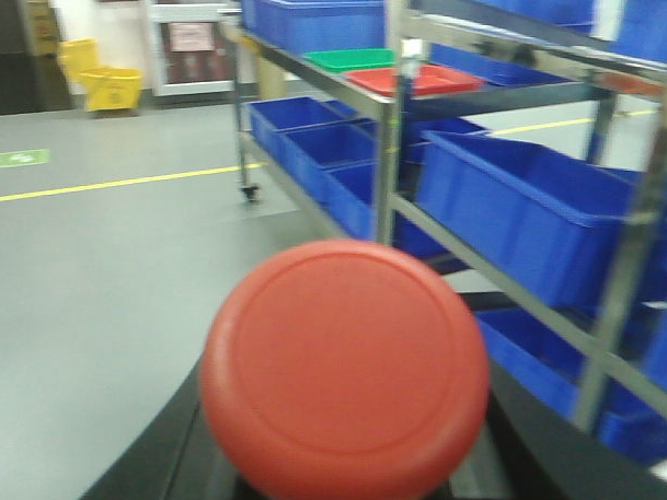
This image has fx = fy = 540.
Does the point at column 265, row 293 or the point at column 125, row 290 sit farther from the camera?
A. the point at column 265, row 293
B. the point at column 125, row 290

B.

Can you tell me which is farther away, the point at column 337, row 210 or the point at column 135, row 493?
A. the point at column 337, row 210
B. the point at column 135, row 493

A.

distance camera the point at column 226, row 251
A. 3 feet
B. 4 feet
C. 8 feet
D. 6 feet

C.

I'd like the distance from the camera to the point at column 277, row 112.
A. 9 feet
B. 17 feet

A.

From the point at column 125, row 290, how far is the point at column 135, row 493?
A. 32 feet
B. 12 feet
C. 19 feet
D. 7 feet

D.

